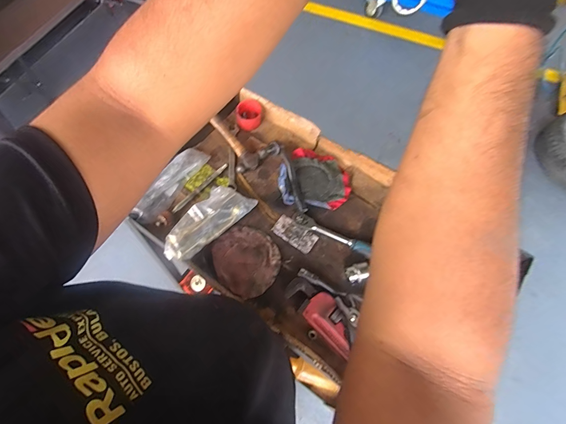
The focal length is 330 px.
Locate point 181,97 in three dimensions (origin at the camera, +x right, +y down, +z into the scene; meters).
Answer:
(-0.077, -0.085, 0.235)

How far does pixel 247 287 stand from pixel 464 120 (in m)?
0.559

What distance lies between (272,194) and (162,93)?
1.953ft

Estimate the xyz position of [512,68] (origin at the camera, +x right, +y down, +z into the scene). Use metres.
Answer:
(0.134, -0.086, 0.215)

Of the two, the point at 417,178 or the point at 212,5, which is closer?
the point at 212,5

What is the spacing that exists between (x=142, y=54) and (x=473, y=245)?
0.250m

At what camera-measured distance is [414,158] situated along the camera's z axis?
9.93 inches

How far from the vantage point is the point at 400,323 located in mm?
243

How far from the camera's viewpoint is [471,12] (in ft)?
0.742

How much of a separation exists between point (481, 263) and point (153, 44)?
0.838 ft

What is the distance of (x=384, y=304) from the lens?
10.00 inches

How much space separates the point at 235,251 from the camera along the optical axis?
73.4 centimetres

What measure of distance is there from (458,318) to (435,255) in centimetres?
4.1

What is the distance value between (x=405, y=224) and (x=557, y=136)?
2.138 metres

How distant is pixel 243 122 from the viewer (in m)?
0.865

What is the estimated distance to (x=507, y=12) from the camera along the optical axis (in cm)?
21.8

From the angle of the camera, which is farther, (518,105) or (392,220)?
(392,220)

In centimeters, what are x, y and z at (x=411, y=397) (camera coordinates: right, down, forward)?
(7.9, 11.7, 22.2)

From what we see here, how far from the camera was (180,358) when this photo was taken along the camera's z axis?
0.884 feet

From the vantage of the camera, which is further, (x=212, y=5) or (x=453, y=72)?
(x=453, y=72)

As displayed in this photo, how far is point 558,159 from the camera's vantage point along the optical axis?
194.3 centimetres

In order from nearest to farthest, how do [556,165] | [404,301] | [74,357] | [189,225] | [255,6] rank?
[74,357]
[255,6]
[404,301]
[189,225]
[556,165]

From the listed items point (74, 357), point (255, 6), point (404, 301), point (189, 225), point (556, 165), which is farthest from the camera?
point (556, 165)
